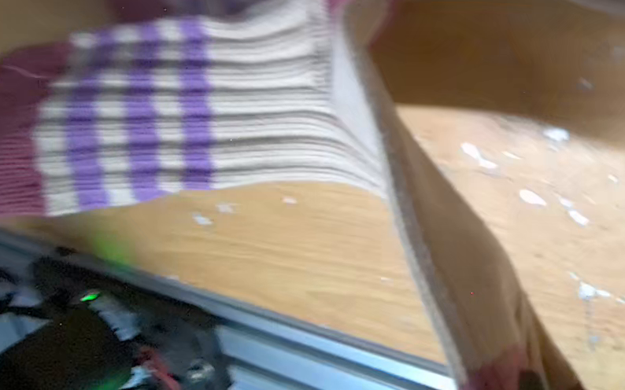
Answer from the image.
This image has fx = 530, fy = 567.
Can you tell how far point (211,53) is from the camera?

23.0 centimeters

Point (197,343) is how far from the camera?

38.2 centimeters

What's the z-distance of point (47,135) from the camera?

23.1 centimeters

